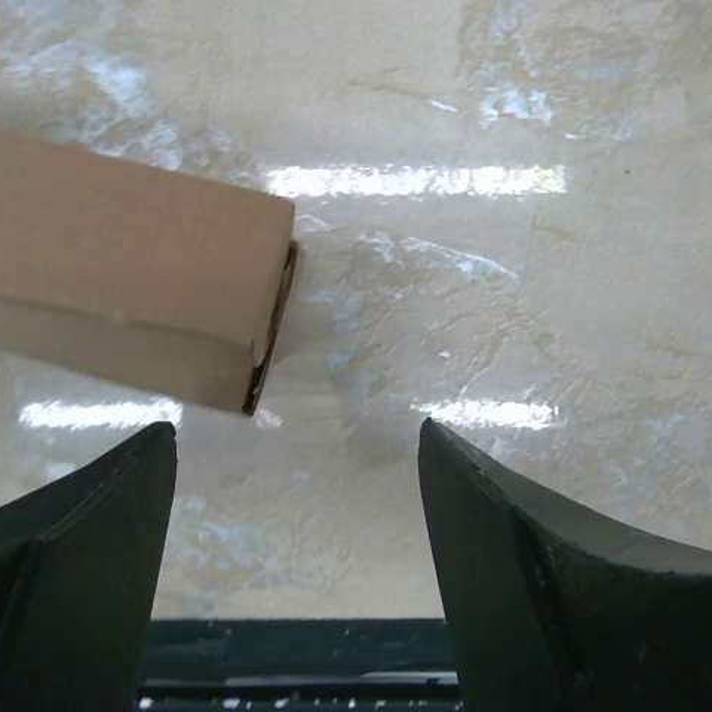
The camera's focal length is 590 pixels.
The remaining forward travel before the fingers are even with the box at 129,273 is 0.9 inches.
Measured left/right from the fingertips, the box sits 1.5 inches left.
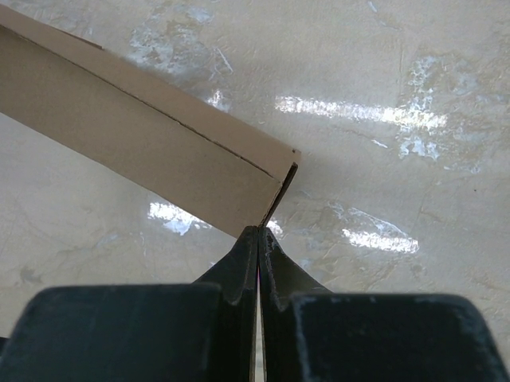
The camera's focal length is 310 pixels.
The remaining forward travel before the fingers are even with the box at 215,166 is 1.4 inches.
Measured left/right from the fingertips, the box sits 0.9 inches left.
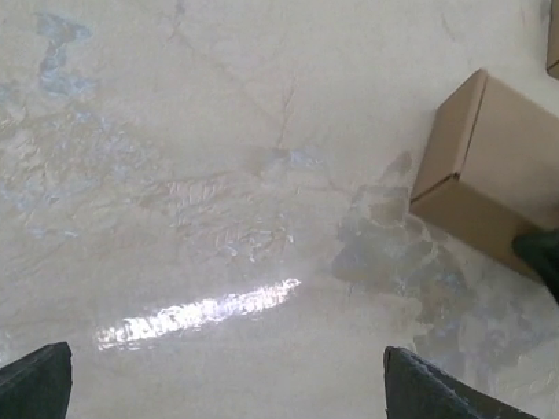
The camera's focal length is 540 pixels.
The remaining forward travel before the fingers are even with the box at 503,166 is 7.7 inches.
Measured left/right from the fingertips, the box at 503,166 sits 6.7 inches right.
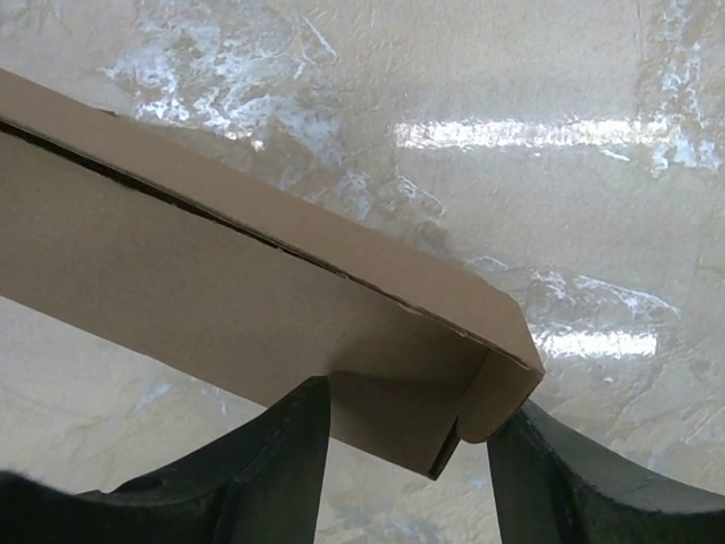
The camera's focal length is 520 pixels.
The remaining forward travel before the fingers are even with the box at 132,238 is 1.0 inches.
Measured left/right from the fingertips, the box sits 2.9 inches left.
